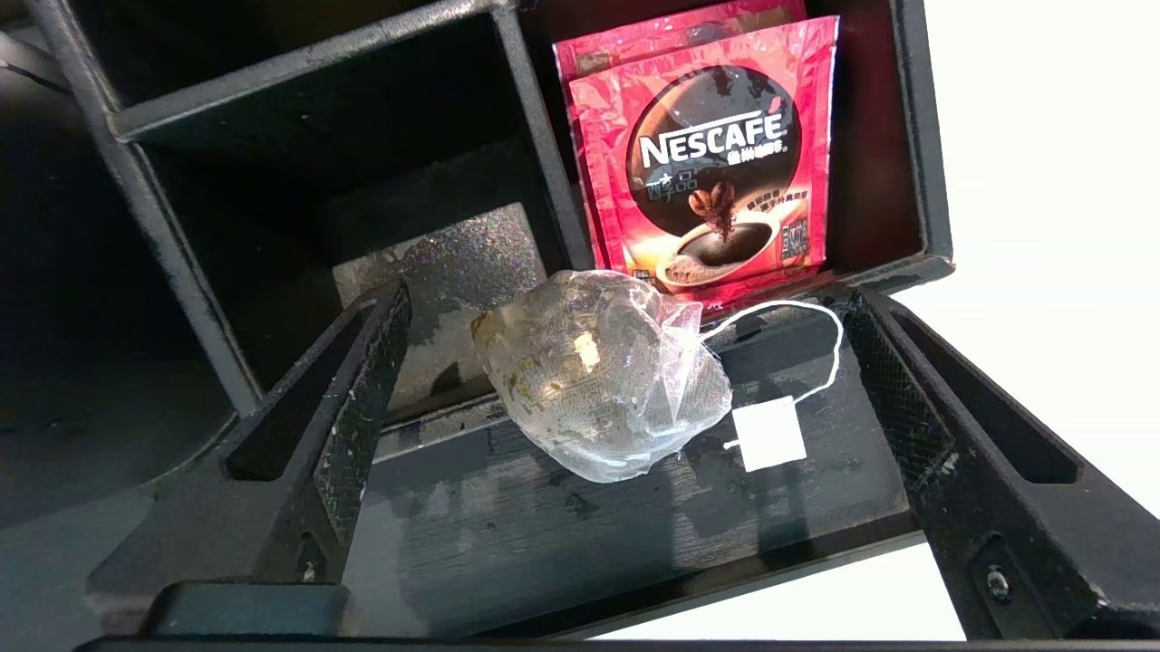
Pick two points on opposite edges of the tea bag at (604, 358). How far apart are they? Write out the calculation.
True span ≈ 4.3 cm
Endpoints: (558, 274), (659, 459)
Span in the image = √((659 − 558)² + (459 − 274)²) = 211 px
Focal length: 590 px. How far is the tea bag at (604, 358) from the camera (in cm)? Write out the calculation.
Distance from the camera = focal length × true span ÷ span in the image = 590 × 4.3 ÷ 211 = 12.0 cm
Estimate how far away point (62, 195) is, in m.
0.12
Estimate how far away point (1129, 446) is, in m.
0.20
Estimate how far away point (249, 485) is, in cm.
7.1
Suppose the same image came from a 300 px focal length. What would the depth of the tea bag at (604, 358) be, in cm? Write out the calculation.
Distance from the camera = focal length × true span ÷ span in the image = 300 × 4.3 ÷ 211 = 6.1 cm
